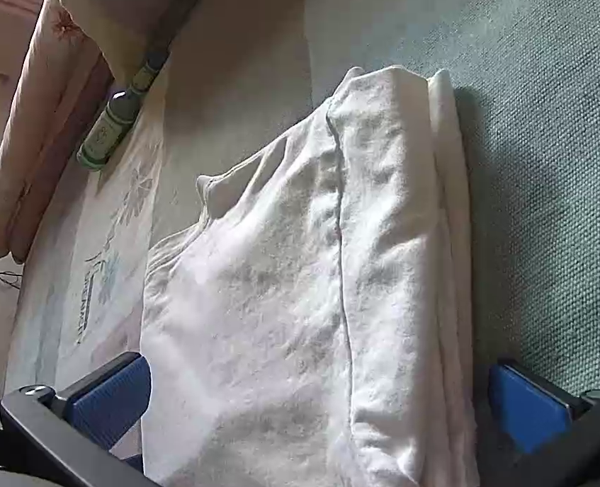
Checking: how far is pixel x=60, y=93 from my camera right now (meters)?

1.020

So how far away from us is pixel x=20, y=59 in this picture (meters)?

2.562

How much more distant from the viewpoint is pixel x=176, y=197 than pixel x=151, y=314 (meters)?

0.100

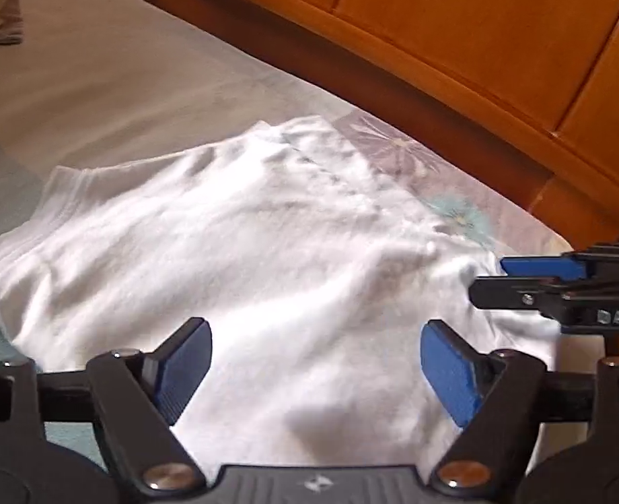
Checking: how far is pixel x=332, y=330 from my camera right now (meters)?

0.222

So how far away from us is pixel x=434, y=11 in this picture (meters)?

0.450

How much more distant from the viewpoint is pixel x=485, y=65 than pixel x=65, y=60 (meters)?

0.086

